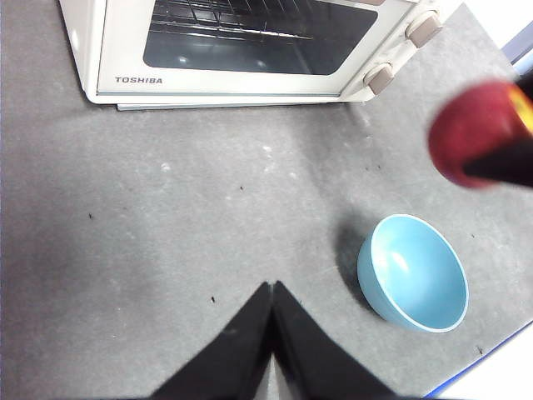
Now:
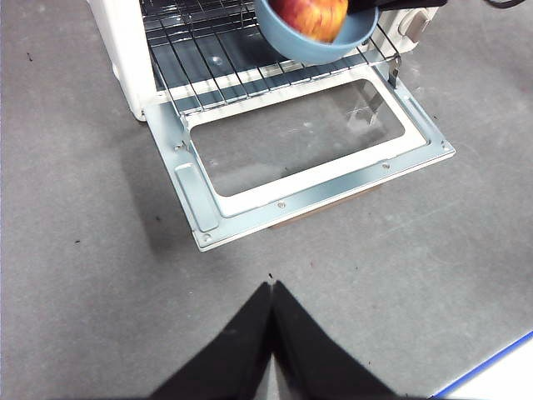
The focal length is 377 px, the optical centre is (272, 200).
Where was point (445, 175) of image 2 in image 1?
hidden
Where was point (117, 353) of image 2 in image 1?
[14, 374]
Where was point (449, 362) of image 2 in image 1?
out of view
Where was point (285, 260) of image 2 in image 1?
[230, 284]
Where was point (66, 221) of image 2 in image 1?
out of view
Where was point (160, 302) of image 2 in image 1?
[79, 317]
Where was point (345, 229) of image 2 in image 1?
[293, 260]
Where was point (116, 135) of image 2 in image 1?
[54, 111]
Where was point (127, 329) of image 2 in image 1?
[31, 345]
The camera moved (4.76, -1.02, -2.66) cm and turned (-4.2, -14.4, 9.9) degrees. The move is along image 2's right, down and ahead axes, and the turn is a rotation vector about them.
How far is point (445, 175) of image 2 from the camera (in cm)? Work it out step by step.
Same point in image 1: hidden, so can't triangulate
Depth: about 44.7 cm
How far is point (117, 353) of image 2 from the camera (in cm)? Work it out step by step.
Same point in image 1: (14, 374)
Lens distortion: small
Corrected for the turn = (14, 374) rotated by (4.2, 14.4, -9.9) degrees = (165, 352)
Shift in x = 165 - 117 = 48 px
Pixels from centre = 165 - 272 = -107 px
Depth = (focal length * move right - pixels from centre * move ahead) / shift = (377 * 4.76 - (-107) * (-2.66)) / 48 = (1794.52 - 284.62) / 48 = 1509.9 / 48 = 31.5 cm
